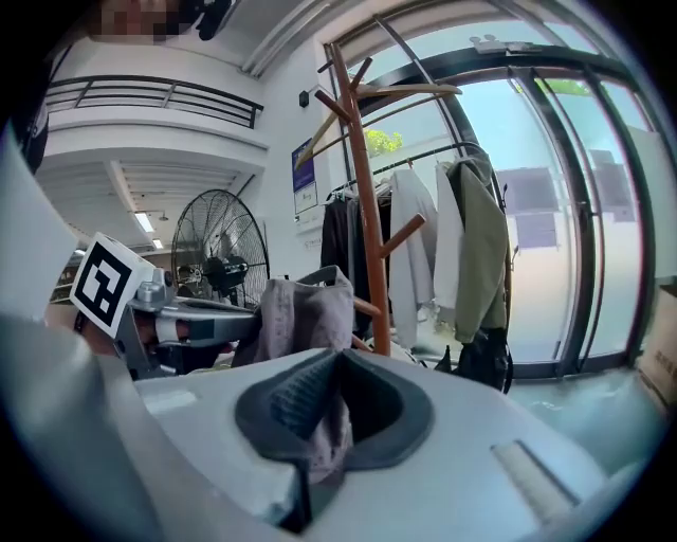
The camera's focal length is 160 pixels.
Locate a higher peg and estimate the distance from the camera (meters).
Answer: 404,235, 0.24 m
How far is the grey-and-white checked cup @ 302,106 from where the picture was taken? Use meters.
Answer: I don't see a grey-and-white checked cup.
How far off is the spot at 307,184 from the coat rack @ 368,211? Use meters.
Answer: about 1.22 m
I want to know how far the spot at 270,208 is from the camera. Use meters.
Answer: about 1.67 m
